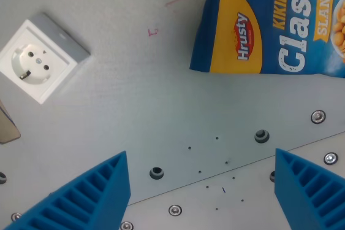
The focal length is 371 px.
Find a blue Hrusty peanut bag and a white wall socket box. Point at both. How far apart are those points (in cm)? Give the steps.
Blue Hrusty peanut bag: at (294, 27), depth: about 37.8 cm
White wall socket box: at (40, 54), depth: about 37.5 cm
Gap in the image plane: about 25.7 cm
Depth gap = 37.8 - 37.5 = 0.3 cm
Total distance = sqrt(gap in the image plane^2 + depth gap^2) = sqrt(25.7^2 + 0.3^2) = 25.7 cm
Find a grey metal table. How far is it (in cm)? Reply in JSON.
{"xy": [141, 103], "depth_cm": 43.6}
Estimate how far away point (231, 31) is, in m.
0.376
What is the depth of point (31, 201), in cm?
48.6
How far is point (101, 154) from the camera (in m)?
0.461
